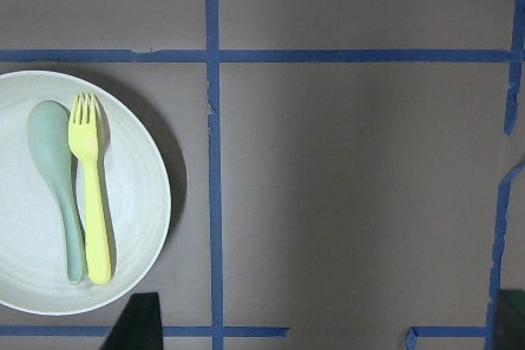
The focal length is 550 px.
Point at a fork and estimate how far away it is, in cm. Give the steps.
Position in the image: (85, 112)
Edge pixels: (81, 93), (95, 282)
Size in pixels = sqrt((95 - 81)**2 + (282 - 93)**2) = 190 px
True size ~ 15.4 cm
Depth = focal length * true size / size in pixels = 550 * 15.4 / 190 = 44.6 cm
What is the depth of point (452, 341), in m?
0.487
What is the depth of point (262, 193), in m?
0.459
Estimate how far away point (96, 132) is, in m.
0.427
